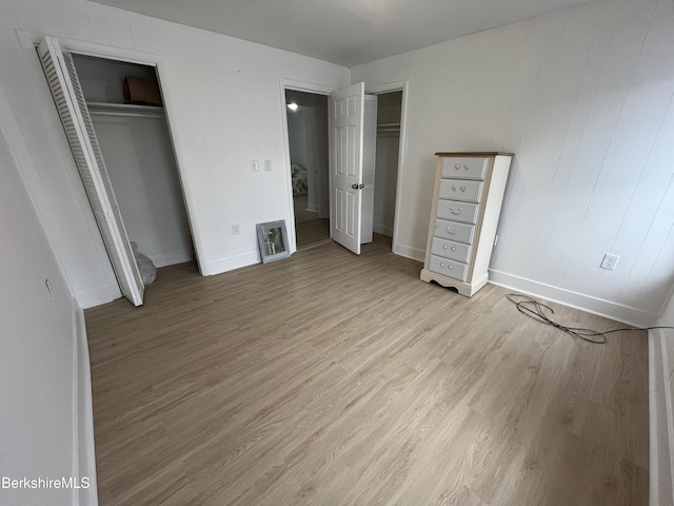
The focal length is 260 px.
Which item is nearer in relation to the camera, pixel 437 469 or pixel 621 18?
pixel 437 469

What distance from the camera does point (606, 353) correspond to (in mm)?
1753

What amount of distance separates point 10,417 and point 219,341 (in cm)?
118

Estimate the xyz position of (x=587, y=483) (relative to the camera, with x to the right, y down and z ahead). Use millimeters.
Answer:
(1062, 977, 1086)

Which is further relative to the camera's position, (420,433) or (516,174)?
(516,174)

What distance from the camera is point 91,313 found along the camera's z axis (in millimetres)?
2219

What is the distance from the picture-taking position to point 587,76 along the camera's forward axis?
6.14ft

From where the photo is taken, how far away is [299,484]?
3.57 feet

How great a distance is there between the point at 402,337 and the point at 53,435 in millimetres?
1815

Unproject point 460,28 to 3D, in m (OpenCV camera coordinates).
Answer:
(1.07, -1.94, 2.22)

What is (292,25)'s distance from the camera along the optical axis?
2.22m

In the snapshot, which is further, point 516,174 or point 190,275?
point 190,275

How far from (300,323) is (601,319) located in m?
2.47

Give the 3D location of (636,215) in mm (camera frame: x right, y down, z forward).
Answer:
(2193, -274, 1872)

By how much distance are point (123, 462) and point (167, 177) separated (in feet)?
9.08

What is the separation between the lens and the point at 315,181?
5270 millimetres

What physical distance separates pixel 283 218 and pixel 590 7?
10.4 ft

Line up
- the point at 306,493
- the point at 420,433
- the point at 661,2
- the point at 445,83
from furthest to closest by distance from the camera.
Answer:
the point at 445,83 → the point at 661,2 → the point at 420,433 → the point at 306,493

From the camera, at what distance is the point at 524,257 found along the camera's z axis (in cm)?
245

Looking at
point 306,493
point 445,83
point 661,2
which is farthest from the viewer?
point 445,83

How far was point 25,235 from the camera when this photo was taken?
1.47 m

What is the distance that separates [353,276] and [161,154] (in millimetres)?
2568

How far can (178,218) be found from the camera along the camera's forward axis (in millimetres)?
3150
